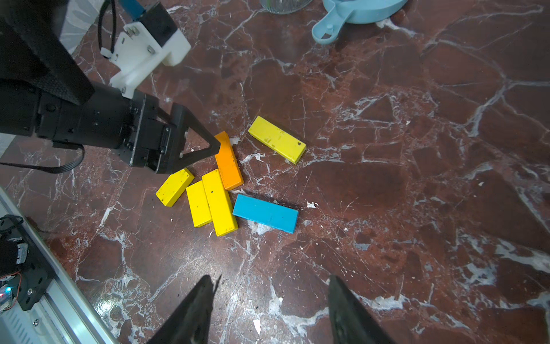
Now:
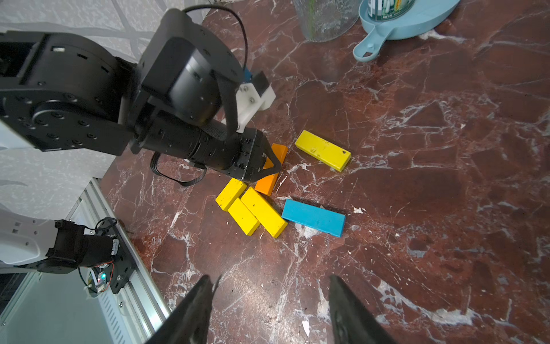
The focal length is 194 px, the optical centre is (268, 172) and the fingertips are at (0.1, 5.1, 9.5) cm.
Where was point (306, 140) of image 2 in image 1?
[260, 127]
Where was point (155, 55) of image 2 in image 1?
out of view
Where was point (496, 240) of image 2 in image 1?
[426, 232]
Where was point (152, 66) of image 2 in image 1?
out of view
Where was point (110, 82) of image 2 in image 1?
out of view
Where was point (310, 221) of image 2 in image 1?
[263, 218]
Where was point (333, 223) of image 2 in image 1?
[285, 219]
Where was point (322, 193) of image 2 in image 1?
[276, 186]
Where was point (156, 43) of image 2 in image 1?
out of view
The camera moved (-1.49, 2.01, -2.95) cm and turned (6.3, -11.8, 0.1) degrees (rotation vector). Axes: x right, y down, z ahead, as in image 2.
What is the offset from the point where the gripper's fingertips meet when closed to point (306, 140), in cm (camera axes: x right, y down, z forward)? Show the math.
Match in image 1: (260, 127)
Lens distortion: small
With the camera's turn undone = (260, 127) rotated by (-6.3, 11.8, -0.1) degrees = (300, 149)
Parallax in y = 149 - 140 = 9 px, too small to triangulate
Depth: about 32.9 cm
Right of the camera: about 6.5 cm
Down from the camera: about -5.1 cm
From the fingertips = (right, down, depth) - fingertips = (6.5, -5.1, 32.9) - (0.1, 5.1, 9.5) = (6.4, -10.2, 23.4) cm
If I closed now, would that point be between the fingertips? no
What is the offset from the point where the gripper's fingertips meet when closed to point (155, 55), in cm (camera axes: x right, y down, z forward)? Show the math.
Match in image 1: out of view, so can't triangulate
Depth: about 14.7 cm
Right of the camera: about -8.6 cm
Down from the camera: about -8.3 cm
From the fingertips = (right, down, depth) - fingertips = (-8.6, -8.3, 14.7) - (0.1, 5.1, 9.5) = (-8.7, -13.4, 5.2) cm
If I closed now, would that point be between the fingertips? no
